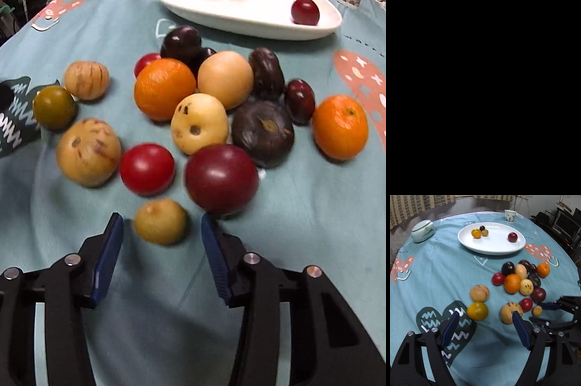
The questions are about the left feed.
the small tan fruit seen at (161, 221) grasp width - 0.029 m
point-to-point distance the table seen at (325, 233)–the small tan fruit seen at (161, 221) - 0.104 m
